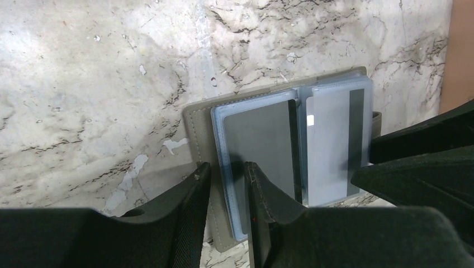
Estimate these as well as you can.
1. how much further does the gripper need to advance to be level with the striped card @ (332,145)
1.2 inches
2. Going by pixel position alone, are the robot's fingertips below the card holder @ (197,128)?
Yes
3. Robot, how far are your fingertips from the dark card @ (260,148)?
1.1 inches
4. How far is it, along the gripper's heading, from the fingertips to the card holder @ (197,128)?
0.6 inches
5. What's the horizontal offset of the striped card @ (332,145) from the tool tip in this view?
Right 3.1 inches
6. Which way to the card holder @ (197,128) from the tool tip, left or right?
Left
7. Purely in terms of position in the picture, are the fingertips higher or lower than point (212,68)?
Lower
